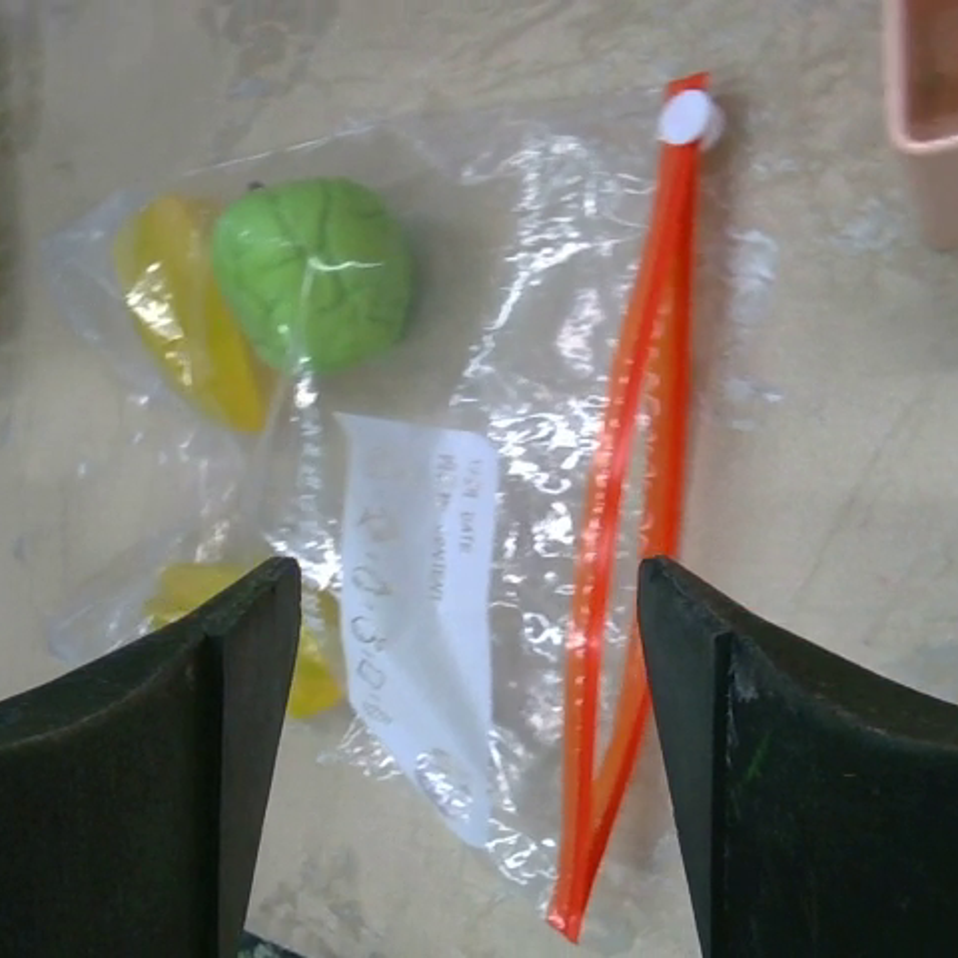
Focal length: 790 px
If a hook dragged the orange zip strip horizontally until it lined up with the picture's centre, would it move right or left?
left

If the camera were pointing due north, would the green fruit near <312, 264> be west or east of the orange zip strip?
west

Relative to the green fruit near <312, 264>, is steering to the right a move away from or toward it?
away from

